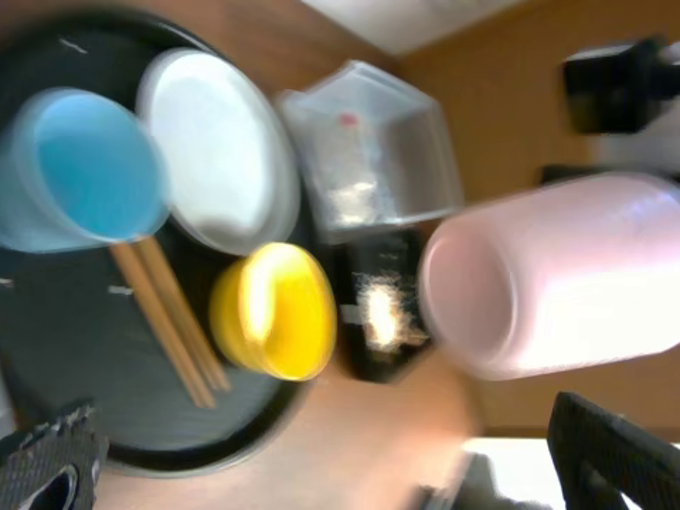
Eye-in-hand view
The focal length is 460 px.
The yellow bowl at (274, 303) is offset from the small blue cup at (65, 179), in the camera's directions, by 10 cm to the right, 9 cm down and 19 cm forward.
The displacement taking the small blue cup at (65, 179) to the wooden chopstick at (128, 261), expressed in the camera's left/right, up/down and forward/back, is 1 cm to the right, 5 cm down and 6 cm forward.
